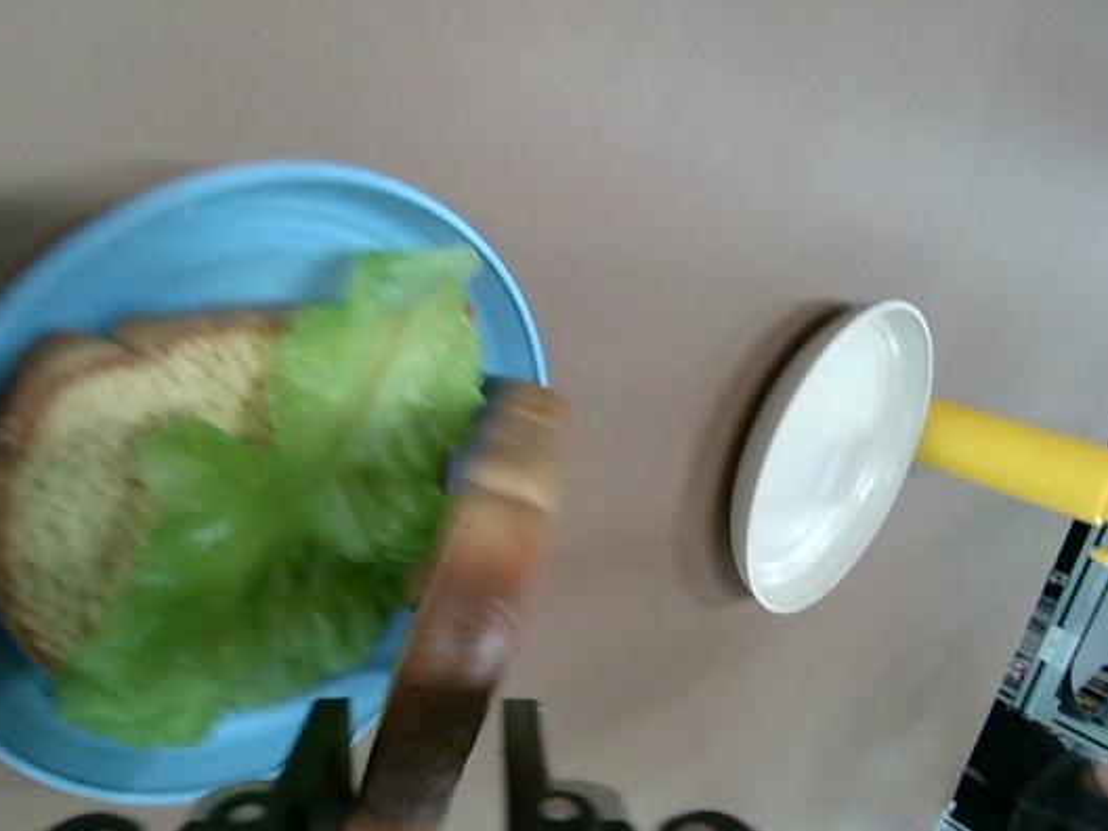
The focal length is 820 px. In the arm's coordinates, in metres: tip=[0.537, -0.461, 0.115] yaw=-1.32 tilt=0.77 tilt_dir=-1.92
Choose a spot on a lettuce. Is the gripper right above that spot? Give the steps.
Lettuce: at (275, 559)
Spot straight below the gripper: (228, 540)
Error right in the picture ≈ 0.014 m
Error up in the picture ≈ -0.014 m
Picture right, in the arm's axes = (cos(yaw), sin(yaw)) = (cos(-1.32), sin(-1.32)) = (0.248, -0.969)
Picture up, in the arm's axes = (-sin(yaw), cos(yaw)) = (0.969, 0.248)
Move = error right × picture right + error up × picture up = 0.014 × (0.248, -0.969) + (-0.014) × (0.969, 0.248) = (-0.010, -0.017) m
New position = tip + move = (0.537, -0.461) + (-0.010, -0.017) = (0.527, -0.478) m
Length of the move = √((-0.010)² + (-0.017)²) = 0.01972 m
Lined up (within 0.02 m)? 0.01972 < 0.02, so yes
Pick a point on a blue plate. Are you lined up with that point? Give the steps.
Blue plate: at (267, 233)
Spot straight below the gripper: (228, 540)
Error right in the picture ≈ 0.034 m
Error up in the picture ≈ 0.077 m
Picture right, in the arm's axes = (cos(yaw), sin(yaw)) = (cos(-1.32), sin(-1.32)) = (0.248, -0.969)
Picture up, in the arm's axes = (-sin(yaw), cos(yaw)) = (0.969, 0.248)
Move = error right × picture right + error up × picture up = 0.034 × (0.248, -0.969) + 0.077 × (0.969, 0.248) = (0.083, -0.014) m
New position = tip + move = (0.537, -0.461) + (0.083, -0.014) = (0.620, -0.475) m
Length of the move = √(0.083² + (-0.014)²) = 0.084 m
Lined up (within 0.02 m)? 0.084 ≥ 0.02, so no
